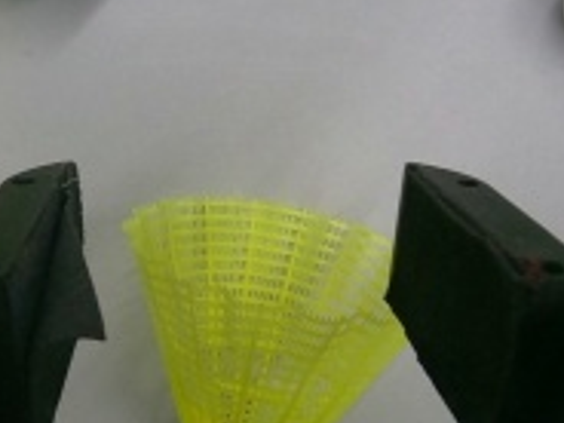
the point at (7, 341) camera distance - 3 inches
the point at (22, 421) ↔ the point at (452, 154) distance - 5 inches
farther object (the point at (22, 421) | the point at (320, 200)) - the point at (320, 200)
